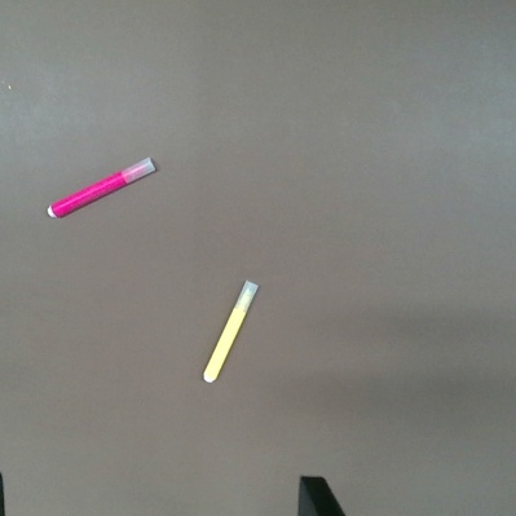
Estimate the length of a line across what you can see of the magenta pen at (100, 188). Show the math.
Physical size ≈ 13.5 cm
Endpoints: (50, 214), (154, 162)
Size in the image = sqrt((154 - 50)^2 + (214 - 162)^2) = 116 px
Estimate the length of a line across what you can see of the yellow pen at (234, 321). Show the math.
Physical size ≈ 13.5 cm
Endpoints: (207, 382), (253, 282)
Size in the image = sqrt((253 - 207)^2 + (382 - 282)^2) = 110 px
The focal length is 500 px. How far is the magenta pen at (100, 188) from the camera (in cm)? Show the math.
Distance from the camera = focal length * physical size / size in the image = 500 * 13.5 / 116 = 58.2 cm
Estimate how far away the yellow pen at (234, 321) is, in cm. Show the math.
Distance from the camera = focal length * physical size / size in the image = 500 * 13.5 / 110 = 61.4 cm
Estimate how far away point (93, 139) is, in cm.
56.4
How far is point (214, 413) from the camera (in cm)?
62.7
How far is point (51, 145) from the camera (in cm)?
56.9
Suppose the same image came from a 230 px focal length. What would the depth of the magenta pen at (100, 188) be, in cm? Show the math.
Distance from the camera = focal length * physical size / size in the image = 230 * 13.5 / 116 = 26.8 cm
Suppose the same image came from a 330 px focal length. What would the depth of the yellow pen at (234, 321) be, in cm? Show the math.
Distance from the camera = focal length * physical size / size in the image = 330 * 13.5 / 110 = 40.5 cm
